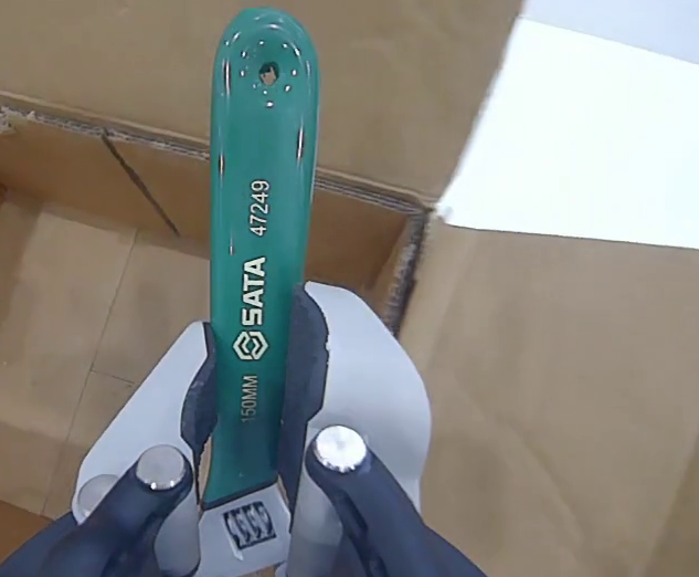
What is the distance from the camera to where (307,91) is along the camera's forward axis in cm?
11.5

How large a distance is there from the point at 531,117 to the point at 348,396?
1.192ft

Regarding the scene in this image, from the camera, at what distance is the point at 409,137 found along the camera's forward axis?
8.10 inches

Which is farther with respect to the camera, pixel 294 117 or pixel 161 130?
pixel 161 130

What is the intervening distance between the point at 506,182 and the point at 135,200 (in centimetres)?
25.6

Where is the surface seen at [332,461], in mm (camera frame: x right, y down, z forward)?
(-3, 29, 86)

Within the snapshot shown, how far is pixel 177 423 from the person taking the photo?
9.6 centimetres

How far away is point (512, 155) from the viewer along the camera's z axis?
0.405 meters

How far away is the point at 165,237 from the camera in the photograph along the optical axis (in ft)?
1.232

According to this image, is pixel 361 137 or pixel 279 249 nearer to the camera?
pixel 279 249

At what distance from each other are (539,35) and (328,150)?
28.5 centimetres

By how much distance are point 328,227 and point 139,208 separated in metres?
0.136

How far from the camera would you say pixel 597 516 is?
0.171 meters

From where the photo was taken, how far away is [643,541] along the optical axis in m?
0.164

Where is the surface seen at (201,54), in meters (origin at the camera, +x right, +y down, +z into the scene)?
(-0.056, -0.086, 0.195)

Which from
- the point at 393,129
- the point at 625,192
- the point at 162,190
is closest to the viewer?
the point at 393,129

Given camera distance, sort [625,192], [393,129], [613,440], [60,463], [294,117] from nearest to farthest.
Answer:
1. [294,117]
2. [613,440]
3. [393,129]
4. [60,463]
5. [625,192]

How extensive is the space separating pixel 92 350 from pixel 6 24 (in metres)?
0.227

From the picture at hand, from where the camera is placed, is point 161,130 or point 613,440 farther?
point 161,130

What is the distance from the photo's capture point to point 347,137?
8.24 inches

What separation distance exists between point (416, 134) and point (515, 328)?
0.257ft

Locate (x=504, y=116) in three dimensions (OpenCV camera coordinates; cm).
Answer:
(10.6, -12.1, 41.0)

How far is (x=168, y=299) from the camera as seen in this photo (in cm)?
36.8
